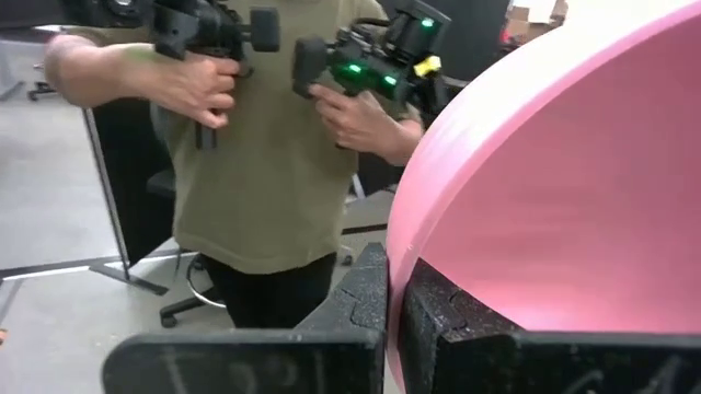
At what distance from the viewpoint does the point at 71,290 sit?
1.854m

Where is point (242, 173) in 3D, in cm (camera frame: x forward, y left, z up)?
(65.1, 20.9, 5.1)

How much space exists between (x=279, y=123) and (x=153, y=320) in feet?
5.259

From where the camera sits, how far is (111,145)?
1.472 meters

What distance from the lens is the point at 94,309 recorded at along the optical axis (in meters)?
1.769

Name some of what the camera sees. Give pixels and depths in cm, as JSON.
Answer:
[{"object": "person", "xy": [263, 164], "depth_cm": 64.4}]

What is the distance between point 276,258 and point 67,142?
3647mm

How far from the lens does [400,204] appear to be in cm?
10.2

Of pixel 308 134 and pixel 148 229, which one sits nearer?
pixel 308 134

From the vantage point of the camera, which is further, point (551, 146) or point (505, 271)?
point (505, 271)

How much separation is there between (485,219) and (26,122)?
4843 millimetres

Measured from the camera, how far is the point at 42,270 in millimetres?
1924

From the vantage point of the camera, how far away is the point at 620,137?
0.407 ft

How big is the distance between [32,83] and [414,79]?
512.2cm

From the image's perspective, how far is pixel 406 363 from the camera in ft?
0.269

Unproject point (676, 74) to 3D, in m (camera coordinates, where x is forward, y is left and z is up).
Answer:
(0.104, -0.095, 0.037)

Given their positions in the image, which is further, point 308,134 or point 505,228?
point 308,134

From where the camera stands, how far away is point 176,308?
1636 mm
